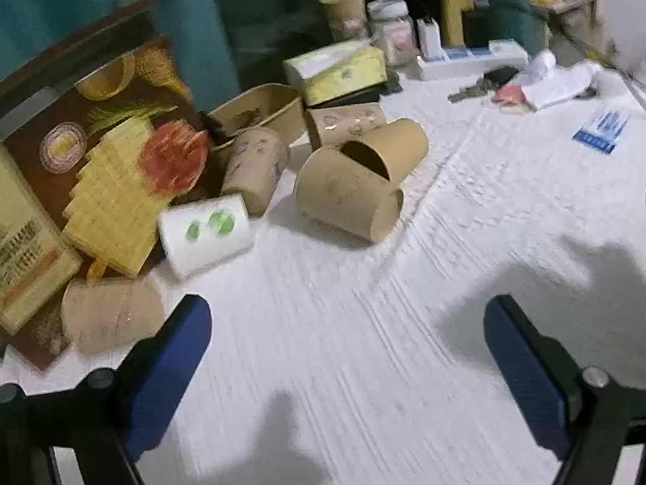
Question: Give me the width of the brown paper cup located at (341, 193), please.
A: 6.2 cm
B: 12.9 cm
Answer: A

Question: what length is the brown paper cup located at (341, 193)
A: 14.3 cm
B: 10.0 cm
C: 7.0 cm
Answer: B

